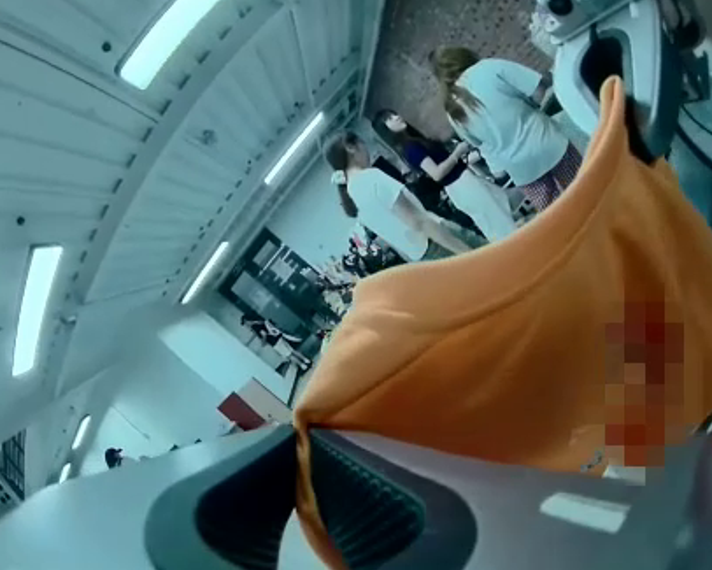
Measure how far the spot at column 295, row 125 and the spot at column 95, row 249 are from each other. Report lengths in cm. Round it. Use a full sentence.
The Euclidean distance from the spot at column 295, row 125 to the spot at column 95, row 249 measures 297 centimeters.
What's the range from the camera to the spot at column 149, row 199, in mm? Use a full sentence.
The camera is separated from the spot at column 149, row 199 by 1921 millimeters.
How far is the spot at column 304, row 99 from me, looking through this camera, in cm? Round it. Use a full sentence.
Looking through the camera, the spot at column 304, row 99 is about 316 centimeters away.
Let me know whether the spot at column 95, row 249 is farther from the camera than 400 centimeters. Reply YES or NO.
NO
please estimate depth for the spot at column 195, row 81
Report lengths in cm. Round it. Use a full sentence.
The camera sees the spot at column 195, row 81 at a depth of 140 centimeters.
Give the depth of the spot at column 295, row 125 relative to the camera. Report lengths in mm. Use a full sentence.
The spot at column 295, row 125 lies at roughly 3339 millimeters from the camera.
